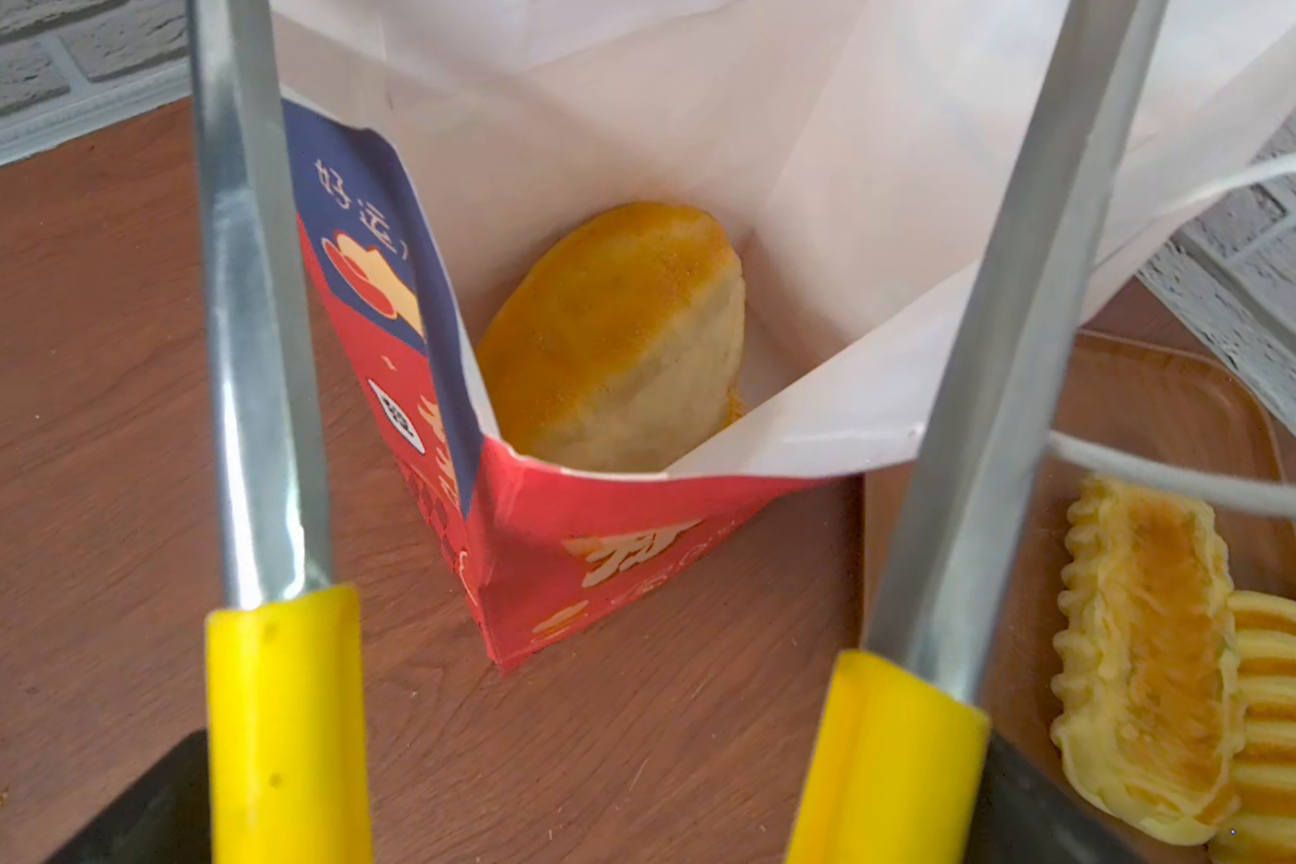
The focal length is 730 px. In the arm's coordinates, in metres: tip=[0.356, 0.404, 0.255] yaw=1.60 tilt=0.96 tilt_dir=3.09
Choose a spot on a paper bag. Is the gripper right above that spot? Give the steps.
Paper bag: at (754, 37)
Where the gripper would land: (536, 772)
Error right in the picture ≈ 0.056 m
Error up in the picture ≈ 0.194 m
Picture right, in the arm's axes = (cos(yaw), sin(yaw)) = (cos(1.60), sin(1.60)) = (-0.029, 1.000)
Picture up, in the arm's axes = (-sin(yaw), cos(yaw)) = (-1.000, -0.029)
Move = error right × picture right + error up × picture up = 0.056 × (-0.029, 1.000) + 0.194 × (-1.000, -0.029) = (-0.196, 0.050) m
Target = tip + move = (0.356, 0.404) + (-0.196, 0.050) = (0.160, 0.454) m
Distance to move = √((-0.196)² + 0.050²) = 0.202 m
Lined up (within 0.02 m)? 0.202 ≥ 0.02, so no
